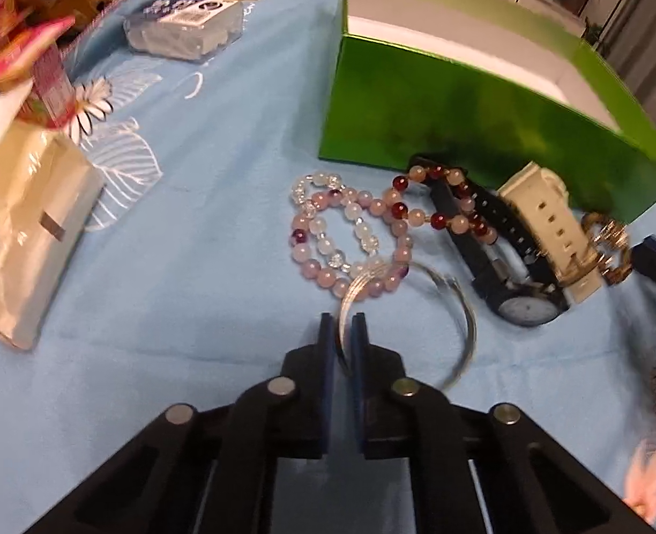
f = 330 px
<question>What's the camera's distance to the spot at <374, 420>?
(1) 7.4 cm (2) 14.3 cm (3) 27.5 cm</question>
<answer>1</answer>
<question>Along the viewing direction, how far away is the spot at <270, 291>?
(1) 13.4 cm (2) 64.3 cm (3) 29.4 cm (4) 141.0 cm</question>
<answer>1</answer>
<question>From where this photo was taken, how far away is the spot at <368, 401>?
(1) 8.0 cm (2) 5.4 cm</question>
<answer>1</answer>
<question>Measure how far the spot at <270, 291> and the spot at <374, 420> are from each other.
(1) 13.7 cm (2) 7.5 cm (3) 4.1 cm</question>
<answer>2</answer>
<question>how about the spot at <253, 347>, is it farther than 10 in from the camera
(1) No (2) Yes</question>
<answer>1</answer>
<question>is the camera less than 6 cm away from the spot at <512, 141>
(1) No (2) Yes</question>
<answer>1</answer>
